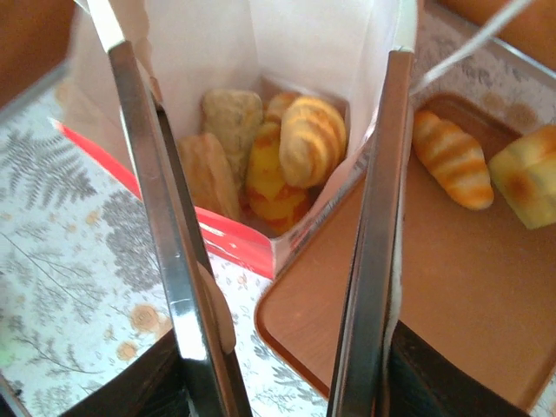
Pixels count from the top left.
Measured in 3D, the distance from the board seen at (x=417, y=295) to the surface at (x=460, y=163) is 6.0 in.
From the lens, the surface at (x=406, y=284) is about 14.5 in away.
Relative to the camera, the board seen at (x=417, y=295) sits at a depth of 14.4 in.
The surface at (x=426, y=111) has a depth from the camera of 16.0 in.
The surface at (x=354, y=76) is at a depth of 12.3 in.
